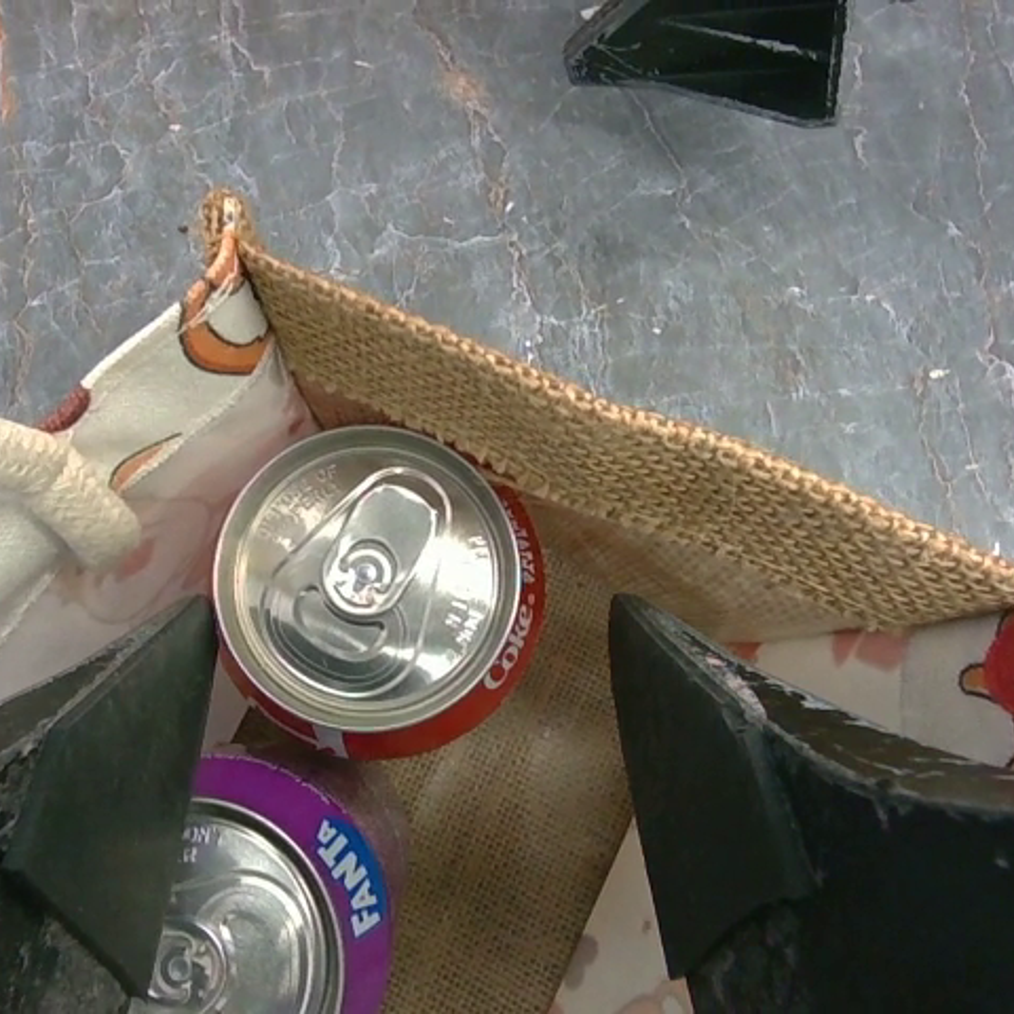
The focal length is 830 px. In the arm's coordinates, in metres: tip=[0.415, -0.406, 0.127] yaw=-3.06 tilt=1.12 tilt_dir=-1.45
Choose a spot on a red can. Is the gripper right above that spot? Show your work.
Red can: at (381, 575)
Going straight down, the gripper lands at: (407, 611)
Offset right in the picture ≈ -0.004 m
Offset up in the picture ≈ 0.005 m
Picture right, in the arm's axes = (cos(yaw), sin(yaw)) = (cos(-3.06), sin(-3.06)) = (-0.997, -0.082)
Picture up, in the arm's axes = (-sin(yaw), cos(yaw)) = (0.082, -0.997)
Move = offset right × picture right + offset up × picture up = -0.004 × (-0.997, -0.082) + 0.005 × (0.082, -0.997) = (0.004, -0.005) m
Goal = tip + move = (0.415, -0.406) + (0.004, -0.005) = (0.419, -0.411) m
Distance to move = √(0.004² + (-0.005)²) = 0.006 m
Lined up (within 0.02 m)? 0.006 < 0.02, so yes
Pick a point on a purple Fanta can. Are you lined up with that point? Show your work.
Purple Fanta can: at (277, 924)
Going straight down, the gripper lands at: (407, 611)
Offset right in the picture ≈ -0.021 m
Offset up in the picture ≈ -0.051 m
Picture right, in the arm's axes = (cos(yaw), sin(yaw)) = (cos(-3.06), sin(-3.06)) = (-0.997, -0.082)
Picture up, in the arm's axes = (-sin(yaw), cos(yaw)) = (0.082, -0.997)
Move = offset right × picture right + offset up × picture up = -0.021 × (-0.997, -0.082) + (-0.051) × (0.082, -0.997) = (0.017, 0.053) m
Goal = tip + move = (0.415, -0.406) + (0.017, 0.053) = (0.432, -0.353) m
Distance to move = √(0.017² + 0.053²) = 0.056 m
Lined up (within 0.02 m)? 0.056 ≥ 0.02, so no
